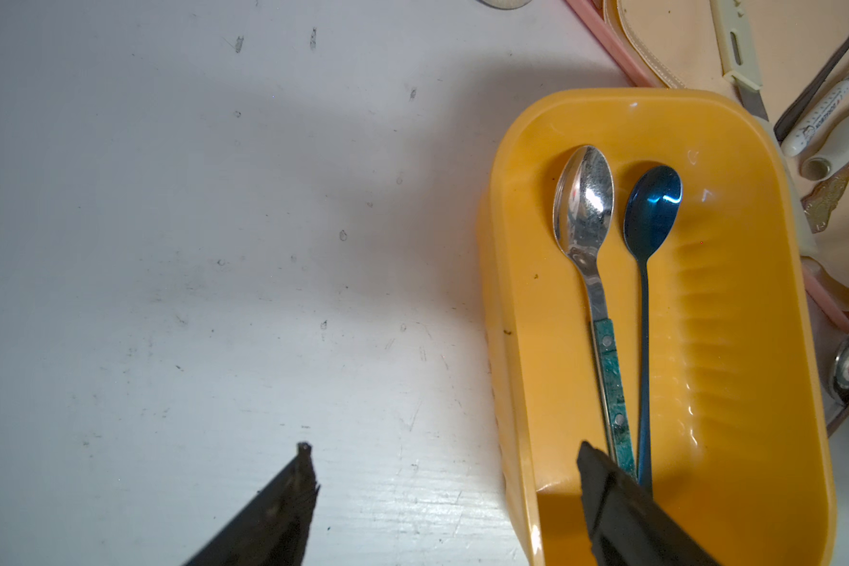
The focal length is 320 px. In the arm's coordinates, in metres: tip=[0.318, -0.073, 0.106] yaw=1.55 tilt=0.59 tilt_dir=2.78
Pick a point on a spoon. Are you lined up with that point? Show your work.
Spoon: at (655, 196)
Going straight down, the gripper lands at: (409, 387)
Gap right in the picture: about 0.151 m
Gap up in the picture: about 0.108 m
Picture right, in the arm's axes = (cos(yaw), sin(yaw)) = (cos(1.55), sin(1.55)) = (0.021, 1.000)
Picture up, in the arm's axes = (-sin(yaw), cos(yaw)) = (-1.000, 0.021)
Move = gap right * picture right + gap up * picture up = 0.151 * (0.021, 1.000) + 0.108 * (-1.000, 0.021) = (-0.105, 0.153) m
Target = tip + move = (0.318, -0.073) + (-0.105, 0.153) = (0.213, 0.080) m
Distance to move = sqrt((-0.105)^2 + 0.153^2) = 0.186 m
Lined up (within 0.02 m)? 0.186 >= 0.02, so no
